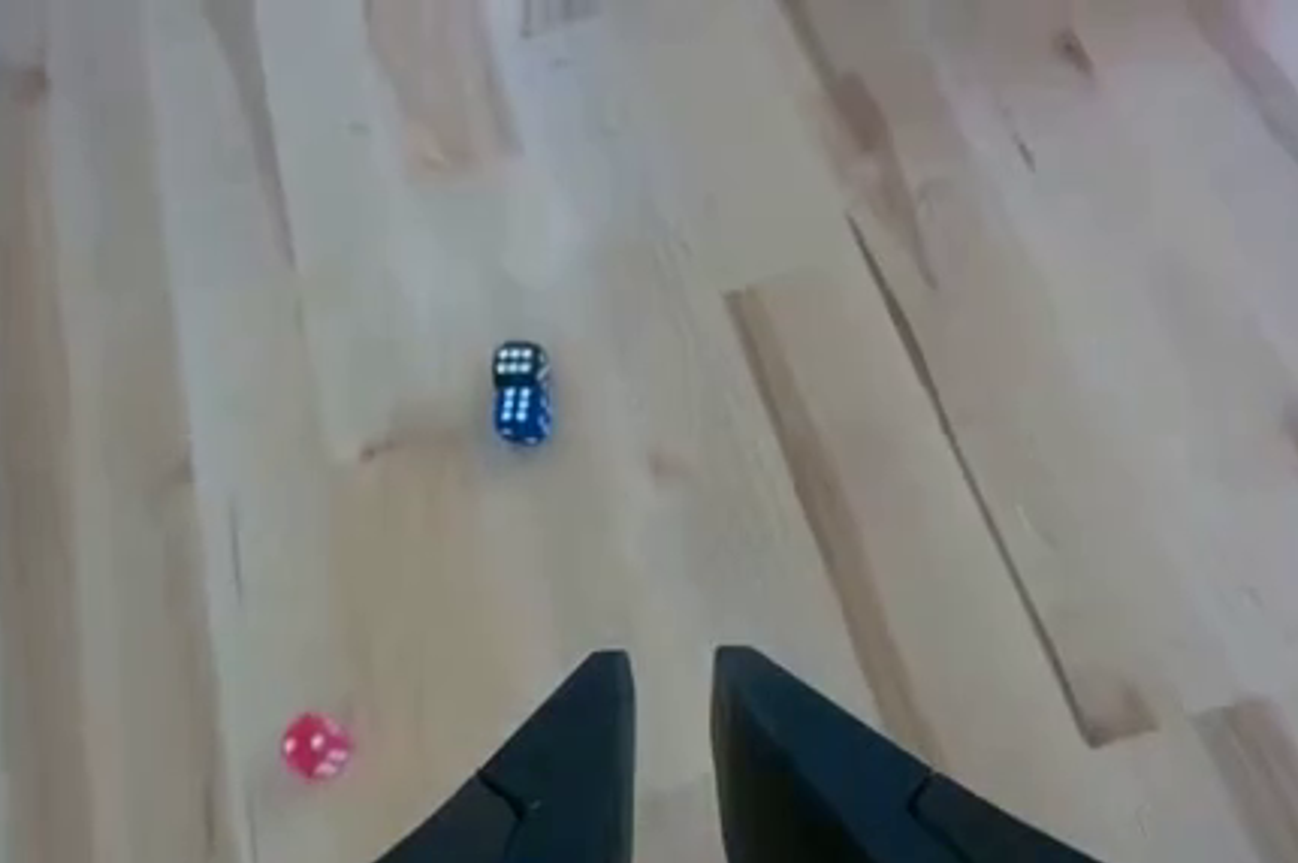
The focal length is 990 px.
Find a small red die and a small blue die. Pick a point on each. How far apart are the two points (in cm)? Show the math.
Small red die: pixel (315, 749), depth ≈ 26.7 cm
Small blue die: pixel (523, 393), depth ≈ 28.7 cm
Offset in the image plane ≈ 11.4 cm
Depth offset = 28.7 - 26.7 = 2.0 cm
Distance = √(offset in the image plane² + depth offset²) = √(11.4² + 2.0²) = 11.6 cm
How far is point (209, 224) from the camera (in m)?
0.353
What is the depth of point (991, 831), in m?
0.066
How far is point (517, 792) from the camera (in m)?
0.072
